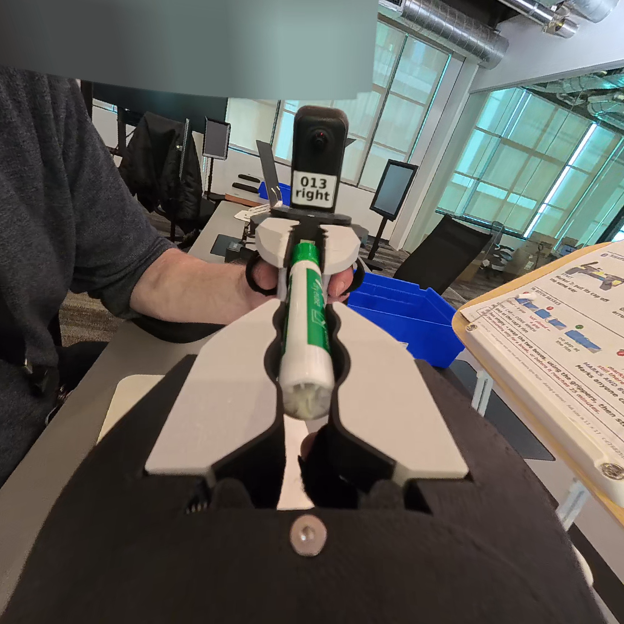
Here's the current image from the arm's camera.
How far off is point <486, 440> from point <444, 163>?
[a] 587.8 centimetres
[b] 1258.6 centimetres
a
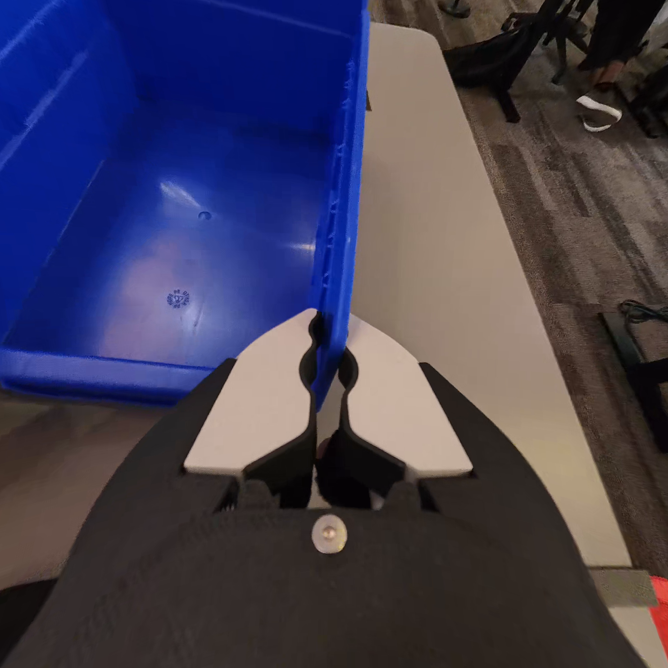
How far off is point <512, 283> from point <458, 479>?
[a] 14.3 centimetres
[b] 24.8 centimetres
b
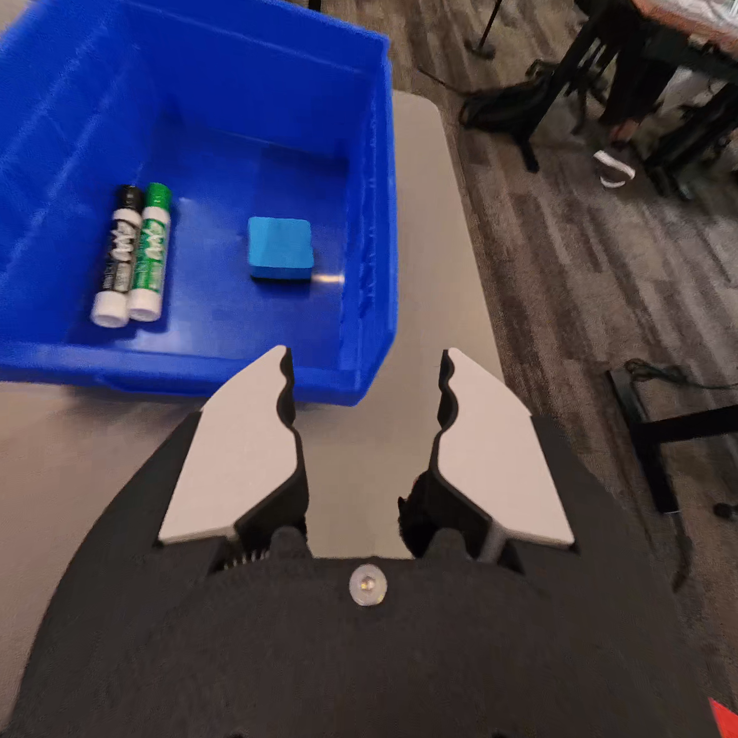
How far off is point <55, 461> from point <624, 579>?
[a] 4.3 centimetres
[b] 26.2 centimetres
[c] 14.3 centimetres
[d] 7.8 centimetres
b
